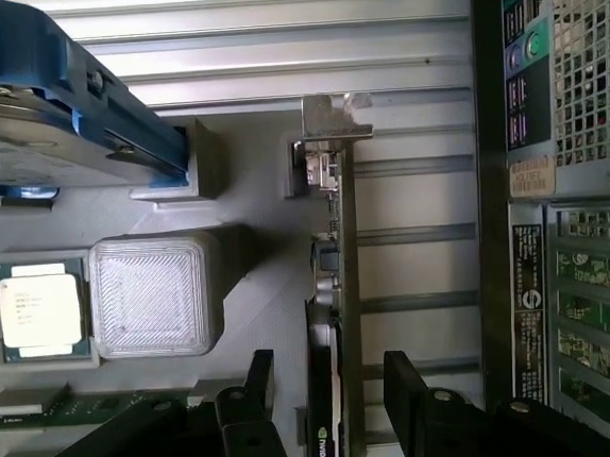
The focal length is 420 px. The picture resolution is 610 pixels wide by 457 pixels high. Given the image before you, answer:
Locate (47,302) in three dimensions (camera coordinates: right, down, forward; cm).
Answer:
(-13.6, 3.9, 21.5)

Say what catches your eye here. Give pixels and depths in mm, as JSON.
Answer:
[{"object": "gpu", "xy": [342, 293], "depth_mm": 158}, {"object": "square CPU chip", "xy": [43, 312], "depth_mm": 215}, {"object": "grey holder", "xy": [267, 293], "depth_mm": 234}, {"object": "slatted counter", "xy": [278, 39], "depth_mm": 238}]

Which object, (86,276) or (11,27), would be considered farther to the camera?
(86,276)

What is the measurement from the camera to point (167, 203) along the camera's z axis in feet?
0.763

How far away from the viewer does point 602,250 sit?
0.184 meters

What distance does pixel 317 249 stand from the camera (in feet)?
0.570

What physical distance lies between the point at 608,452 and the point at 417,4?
0.232m

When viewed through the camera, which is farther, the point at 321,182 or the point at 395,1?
the point at 395,1

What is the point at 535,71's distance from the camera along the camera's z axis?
196 millimetres

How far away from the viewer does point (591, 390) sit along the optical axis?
19.7cm

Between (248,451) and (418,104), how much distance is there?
211 millimetres

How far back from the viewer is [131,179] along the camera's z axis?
20.1 cm

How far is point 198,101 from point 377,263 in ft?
0.456

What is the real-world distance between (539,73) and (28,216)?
27.3 cm

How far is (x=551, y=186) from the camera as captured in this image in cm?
18.7

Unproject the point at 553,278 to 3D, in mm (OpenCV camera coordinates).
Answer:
(133, 27, 224)

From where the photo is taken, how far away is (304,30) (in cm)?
23.8

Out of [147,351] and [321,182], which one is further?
[321,182]
